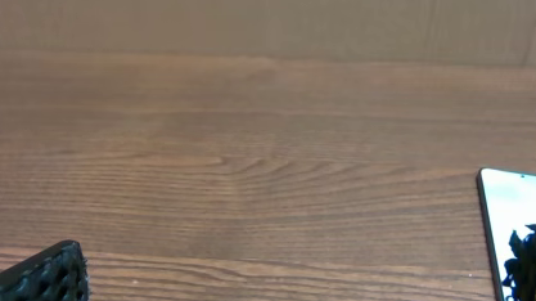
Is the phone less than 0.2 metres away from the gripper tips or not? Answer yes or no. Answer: no
